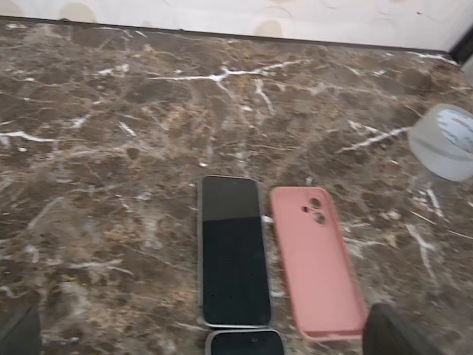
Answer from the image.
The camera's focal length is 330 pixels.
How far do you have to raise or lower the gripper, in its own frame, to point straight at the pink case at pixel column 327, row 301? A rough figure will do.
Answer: You'd move 19 centimetres down.
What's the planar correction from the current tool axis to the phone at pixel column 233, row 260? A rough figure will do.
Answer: You'd move 3 centimetres right and 16 centimetres down.
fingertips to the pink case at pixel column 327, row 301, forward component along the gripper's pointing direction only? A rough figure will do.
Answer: 16 centimetres or so.
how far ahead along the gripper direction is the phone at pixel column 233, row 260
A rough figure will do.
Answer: It's 18 centimetres.
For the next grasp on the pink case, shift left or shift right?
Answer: right
